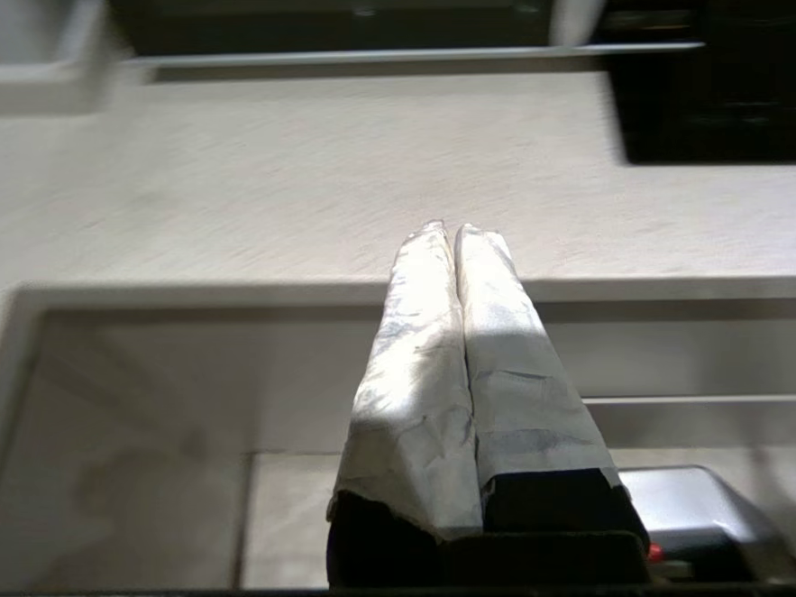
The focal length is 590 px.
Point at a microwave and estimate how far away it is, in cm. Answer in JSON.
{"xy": [215, 4], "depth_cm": 46.2}
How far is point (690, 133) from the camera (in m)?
0.487
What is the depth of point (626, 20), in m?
0.465
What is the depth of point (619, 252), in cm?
44.5
